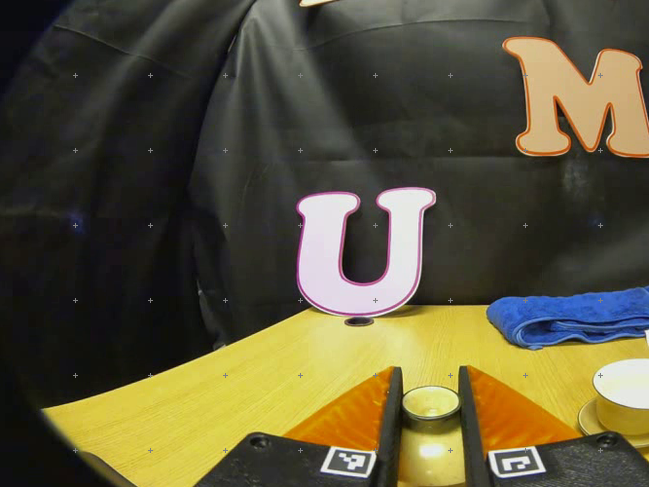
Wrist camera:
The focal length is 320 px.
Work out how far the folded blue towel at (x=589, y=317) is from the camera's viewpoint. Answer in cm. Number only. 34.8
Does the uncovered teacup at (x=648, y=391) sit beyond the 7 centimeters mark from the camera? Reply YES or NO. YES
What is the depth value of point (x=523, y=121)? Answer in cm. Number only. 50.9
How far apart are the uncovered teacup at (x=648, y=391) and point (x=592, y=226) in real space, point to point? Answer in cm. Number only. 55.7
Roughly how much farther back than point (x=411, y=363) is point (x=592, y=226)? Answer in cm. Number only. 11.3
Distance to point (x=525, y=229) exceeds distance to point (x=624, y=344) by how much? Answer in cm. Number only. 29.5
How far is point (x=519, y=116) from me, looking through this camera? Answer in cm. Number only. 51.4
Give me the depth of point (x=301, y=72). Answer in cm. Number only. 75.3
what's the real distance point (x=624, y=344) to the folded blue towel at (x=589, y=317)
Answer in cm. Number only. 8.6
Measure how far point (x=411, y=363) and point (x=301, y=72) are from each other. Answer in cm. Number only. 82.8
